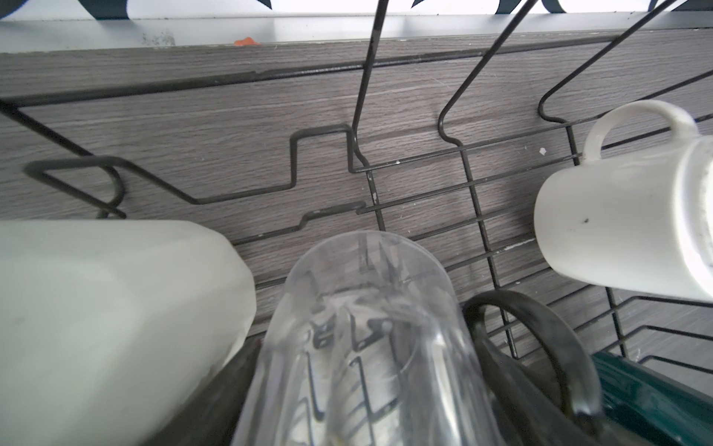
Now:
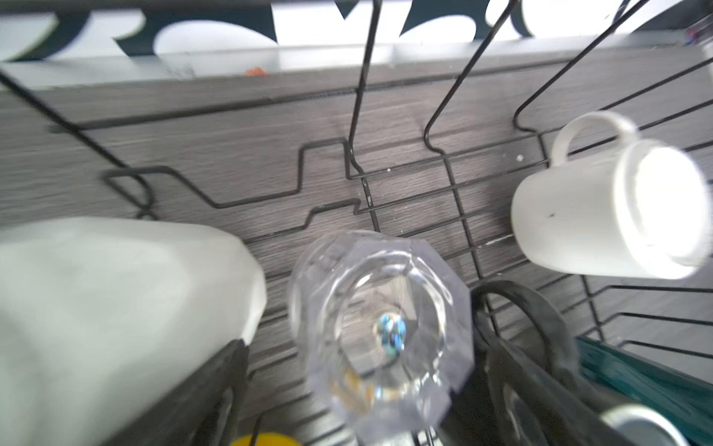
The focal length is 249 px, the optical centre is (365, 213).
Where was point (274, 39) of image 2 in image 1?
[268, 5]
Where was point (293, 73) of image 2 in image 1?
[290, 45]
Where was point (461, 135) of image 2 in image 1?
[479, 123]
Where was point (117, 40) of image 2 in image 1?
[83, 1]
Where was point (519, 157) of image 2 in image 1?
[542, 150]
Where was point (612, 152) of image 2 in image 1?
[667, 149]
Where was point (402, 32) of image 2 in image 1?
[415, 3]
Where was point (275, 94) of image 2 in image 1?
[268, 70]
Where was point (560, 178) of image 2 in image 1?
[597, 178]
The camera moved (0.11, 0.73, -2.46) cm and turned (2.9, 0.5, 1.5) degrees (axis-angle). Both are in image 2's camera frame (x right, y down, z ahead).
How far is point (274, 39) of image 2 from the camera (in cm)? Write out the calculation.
Match in image 1: (268, 5)
Lens distortion: small, but non-square pixels can throw off triangulation
Estimated depth ≈ 22.2 cm
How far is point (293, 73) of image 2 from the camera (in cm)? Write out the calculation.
Match in image 1: (290, 45)
Lens distortion: small, but non-square pixels can throw off triangulation
Estimated depth ≈ 21.4 cm
